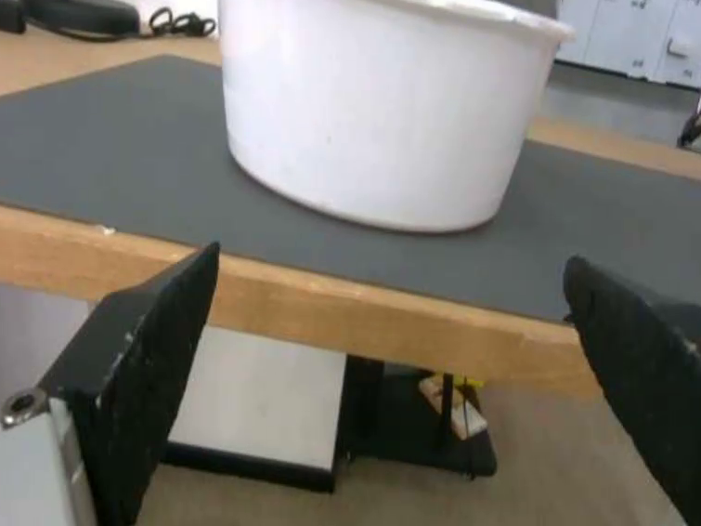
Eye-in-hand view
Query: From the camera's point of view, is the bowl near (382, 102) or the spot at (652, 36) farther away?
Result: The spot at (652, 36).
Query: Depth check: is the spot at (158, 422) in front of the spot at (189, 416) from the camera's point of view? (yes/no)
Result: Yes.
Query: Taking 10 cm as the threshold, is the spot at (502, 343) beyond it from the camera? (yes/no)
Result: Yes.
